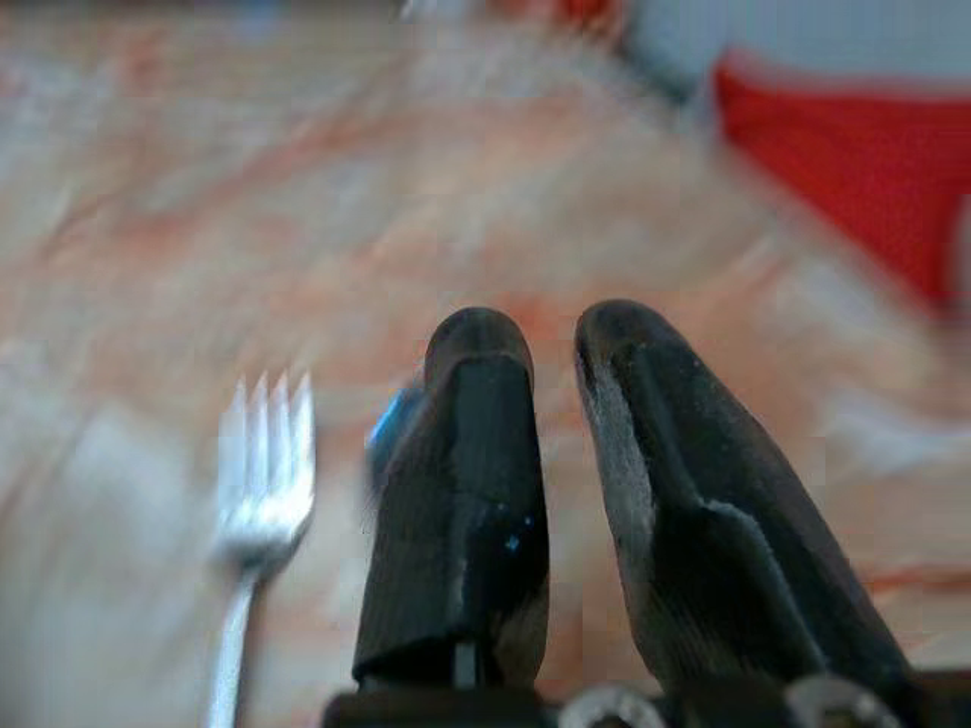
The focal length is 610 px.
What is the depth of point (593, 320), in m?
0.091
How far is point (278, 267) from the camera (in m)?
0.242
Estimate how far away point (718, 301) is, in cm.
23.3
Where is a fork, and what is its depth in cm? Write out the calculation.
Position in the image: (264, 492)
Edge pixels: (215, 550), (293, 553)
Size in the image = sqrt((293 - 215)**2 + (553 - 550)**2) = 78 px
Physical size ~ 1.9 cm
Distance = focal length * physical size / size in the image = 610 * 1.9 / 78 = 14.9 cm
